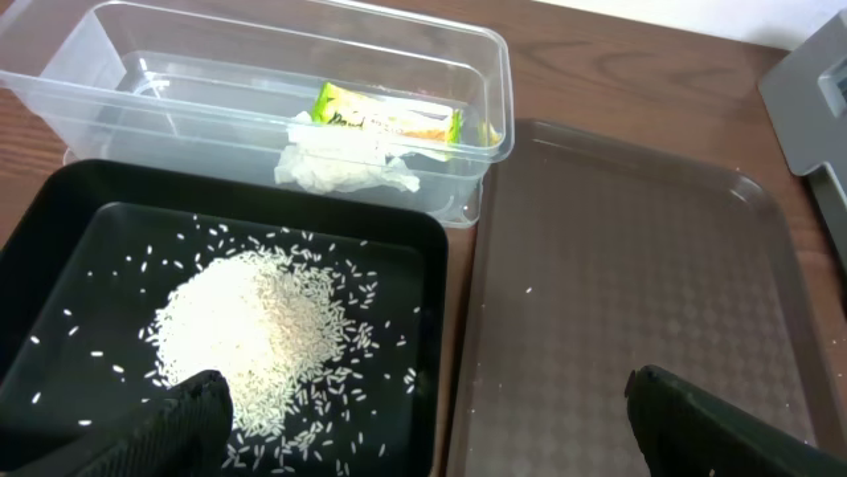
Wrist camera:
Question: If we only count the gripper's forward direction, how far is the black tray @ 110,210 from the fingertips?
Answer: Approx. 22.4 cm.

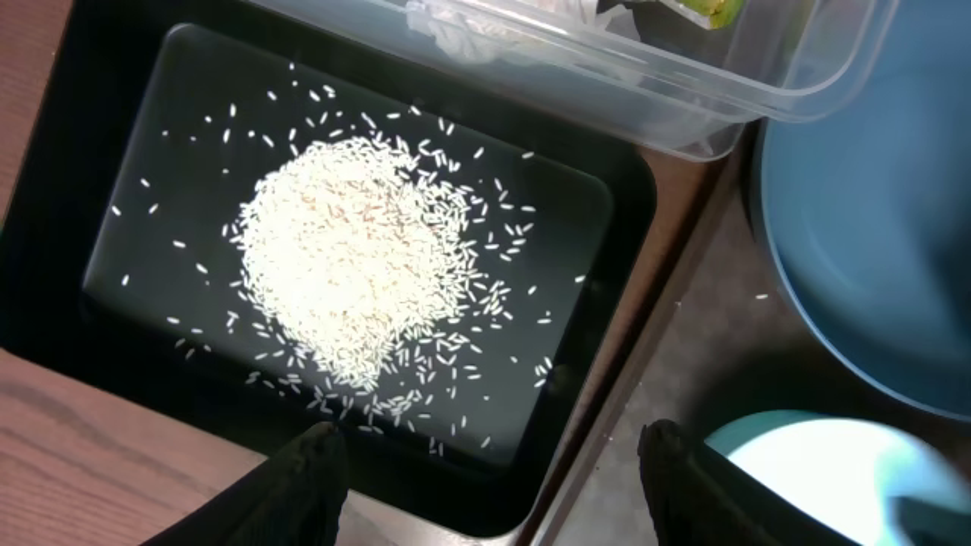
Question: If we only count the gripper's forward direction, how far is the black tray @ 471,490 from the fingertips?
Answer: Approx. 10.9 cm.

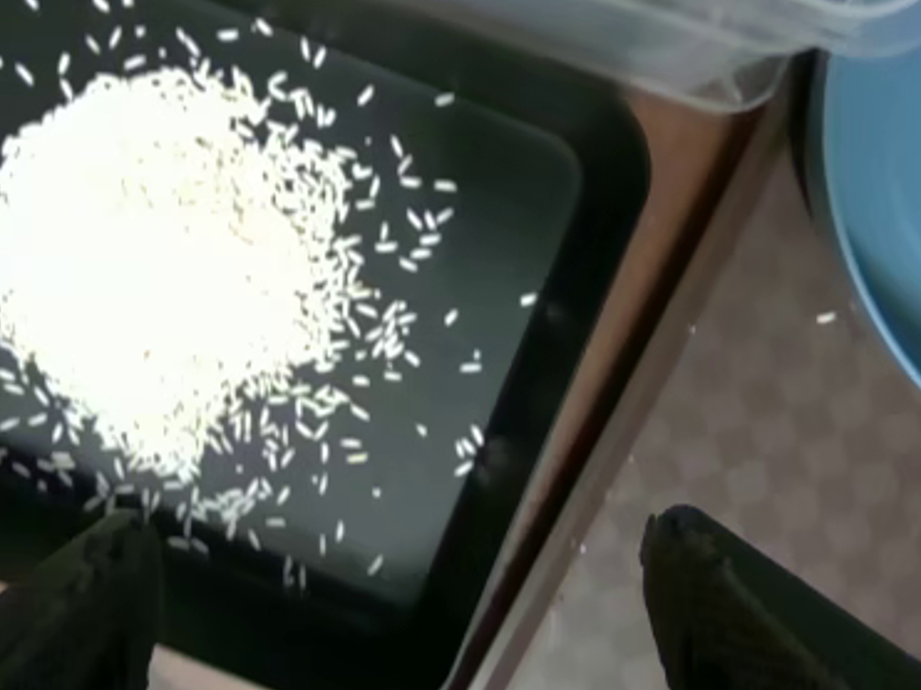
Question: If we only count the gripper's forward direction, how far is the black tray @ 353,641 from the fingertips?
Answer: Approx. 10.7 cm.

